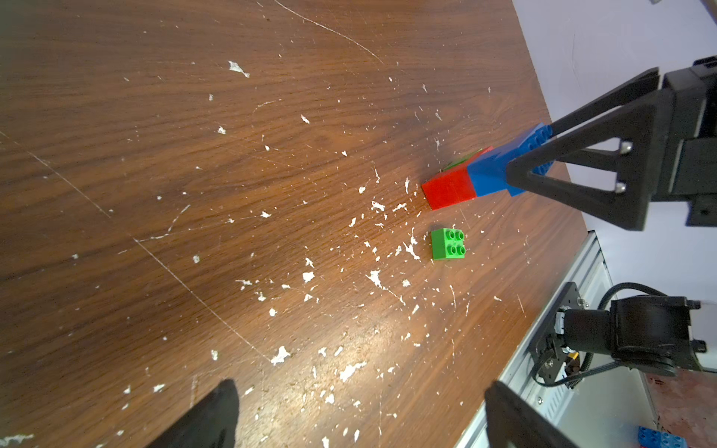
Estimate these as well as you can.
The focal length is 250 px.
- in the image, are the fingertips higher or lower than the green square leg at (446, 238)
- Lower
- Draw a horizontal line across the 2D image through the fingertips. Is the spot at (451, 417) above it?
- No
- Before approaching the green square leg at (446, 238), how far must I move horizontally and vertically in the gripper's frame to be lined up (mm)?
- Right 100 mm; down 45 mm
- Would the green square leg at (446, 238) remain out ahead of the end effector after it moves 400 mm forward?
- No
